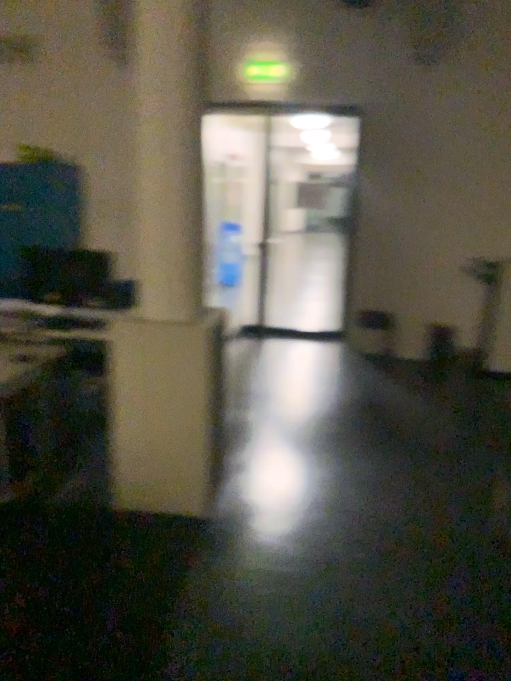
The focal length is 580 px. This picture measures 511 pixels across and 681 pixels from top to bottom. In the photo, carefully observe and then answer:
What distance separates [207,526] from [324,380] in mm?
2361

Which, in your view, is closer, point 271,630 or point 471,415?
point 271,630

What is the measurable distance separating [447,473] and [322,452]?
73cm

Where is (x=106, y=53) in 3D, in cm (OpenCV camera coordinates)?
(-62, -117, 241)

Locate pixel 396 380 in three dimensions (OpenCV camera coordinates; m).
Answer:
(1.21, 0.40, 4.91)

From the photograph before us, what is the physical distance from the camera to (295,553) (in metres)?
2.53

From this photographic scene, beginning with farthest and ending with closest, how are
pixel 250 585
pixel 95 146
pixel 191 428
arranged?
pixel 191 428 > pixel 95 146 > pixel 250 585

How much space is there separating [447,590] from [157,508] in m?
1.39

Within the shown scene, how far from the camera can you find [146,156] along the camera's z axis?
2.54m

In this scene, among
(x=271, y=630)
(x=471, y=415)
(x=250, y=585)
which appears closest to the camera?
(x=271, y=630)

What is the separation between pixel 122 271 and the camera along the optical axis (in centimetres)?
262

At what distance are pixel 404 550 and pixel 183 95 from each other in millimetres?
2227

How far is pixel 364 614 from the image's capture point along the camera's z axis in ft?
7.15

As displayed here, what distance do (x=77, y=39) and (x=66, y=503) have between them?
2.12m

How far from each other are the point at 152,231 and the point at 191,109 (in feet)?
1.84

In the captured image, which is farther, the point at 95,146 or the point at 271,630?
the point at 95,146

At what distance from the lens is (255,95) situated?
250 cm

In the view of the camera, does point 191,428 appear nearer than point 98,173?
No

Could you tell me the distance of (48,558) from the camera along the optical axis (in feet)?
8.11

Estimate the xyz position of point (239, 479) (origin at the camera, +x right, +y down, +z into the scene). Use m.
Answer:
(-0.08, 0.79, 3.12)

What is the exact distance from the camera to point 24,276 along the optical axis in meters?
3.01

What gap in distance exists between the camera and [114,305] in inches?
104

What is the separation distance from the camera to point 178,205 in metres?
2.63
